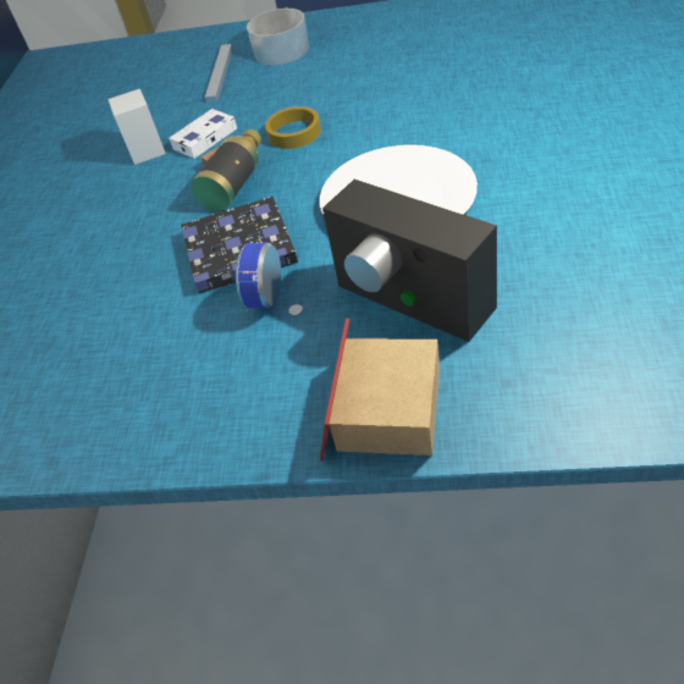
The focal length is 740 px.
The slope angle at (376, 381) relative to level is 0 deg.
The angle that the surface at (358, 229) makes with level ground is 89 deg.
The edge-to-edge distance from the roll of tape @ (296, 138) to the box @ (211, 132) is 0.067 metres.
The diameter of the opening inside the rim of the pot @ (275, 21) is 0.108 metres.
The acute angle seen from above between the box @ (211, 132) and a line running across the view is 49 deg.
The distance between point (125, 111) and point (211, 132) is 0.144 metres.
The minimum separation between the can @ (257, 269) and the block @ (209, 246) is 0.011 metres.
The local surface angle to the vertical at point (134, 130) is 0 deg.
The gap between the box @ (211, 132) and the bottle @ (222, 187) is 0.077 metres.
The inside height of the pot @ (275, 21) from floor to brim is 0.057 metres.
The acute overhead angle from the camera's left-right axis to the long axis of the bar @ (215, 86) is 88 deg.
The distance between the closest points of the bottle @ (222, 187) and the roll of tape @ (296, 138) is 0.026 metres.
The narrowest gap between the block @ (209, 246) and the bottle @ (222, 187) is 0.019 metres.
